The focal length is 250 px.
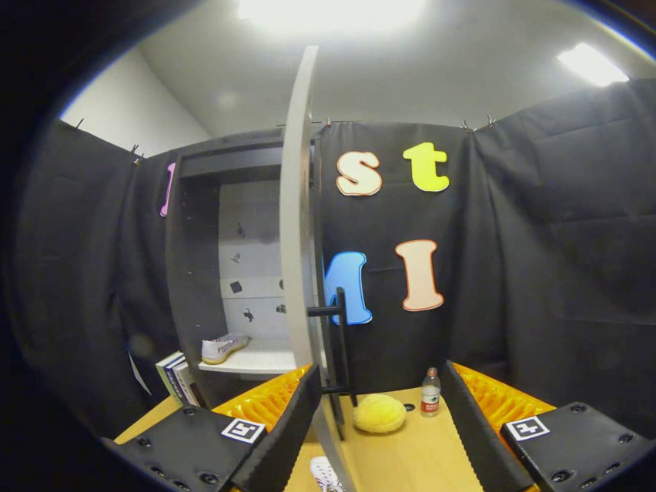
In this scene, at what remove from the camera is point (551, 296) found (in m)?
0.522

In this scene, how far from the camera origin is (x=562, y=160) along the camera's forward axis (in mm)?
452

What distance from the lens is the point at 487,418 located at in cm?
6.3

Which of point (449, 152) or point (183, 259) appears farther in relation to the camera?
point (449, 152)

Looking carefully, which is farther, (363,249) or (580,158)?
(363,249)

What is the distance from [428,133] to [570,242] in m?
0.739

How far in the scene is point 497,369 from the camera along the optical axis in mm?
753

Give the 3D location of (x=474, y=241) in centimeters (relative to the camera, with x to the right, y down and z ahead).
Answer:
(53.3, -2.9, 81.7)

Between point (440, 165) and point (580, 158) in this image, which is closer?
point (580, 158)

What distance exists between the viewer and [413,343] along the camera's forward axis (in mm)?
854

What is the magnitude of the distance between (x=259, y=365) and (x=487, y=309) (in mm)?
814

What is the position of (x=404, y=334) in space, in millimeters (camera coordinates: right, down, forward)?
(278, 382, 862)

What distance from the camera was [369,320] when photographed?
88.3 cm

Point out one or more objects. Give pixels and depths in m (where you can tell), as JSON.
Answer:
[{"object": "wooden table", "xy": [410, 466]}, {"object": "shoe cabinet", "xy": [195, 242], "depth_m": 0.642}, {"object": "small water bottle", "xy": [430, 393]}, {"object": "yellow fluffy ball", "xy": [379, 413], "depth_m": 0.569}]

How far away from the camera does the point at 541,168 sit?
0.537m

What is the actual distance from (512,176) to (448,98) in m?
1.382

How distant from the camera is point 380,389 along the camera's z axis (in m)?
0.861

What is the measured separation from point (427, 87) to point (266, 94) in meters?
1.334
